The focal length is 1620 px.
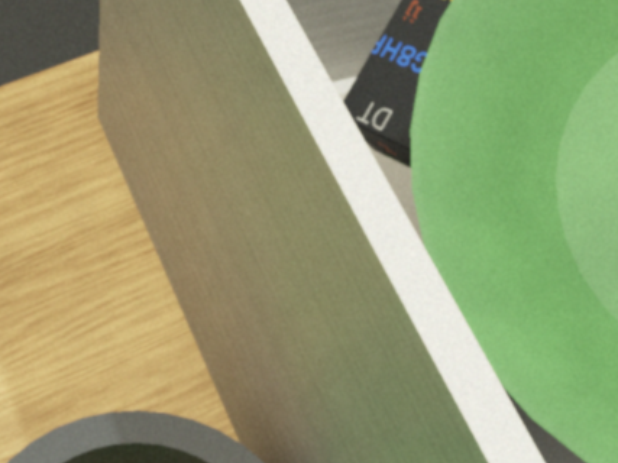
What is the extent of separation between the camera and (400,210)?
15.68 inches

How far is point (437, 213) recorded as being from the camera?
0.435 m

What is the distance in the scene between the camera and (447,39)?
1.485ft

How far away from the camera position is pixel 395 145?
0.555m

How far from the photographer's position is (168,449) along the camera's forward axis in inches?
19.31

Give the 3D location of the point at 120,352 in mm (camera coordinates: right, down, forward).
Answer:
(-66, 42, 566)

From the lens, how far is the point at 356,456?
0.438m

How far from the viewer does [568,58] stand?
0.471m

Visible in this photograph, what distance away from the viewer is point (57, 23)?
70.24 inches

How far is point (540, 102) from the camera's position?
0.465 meters
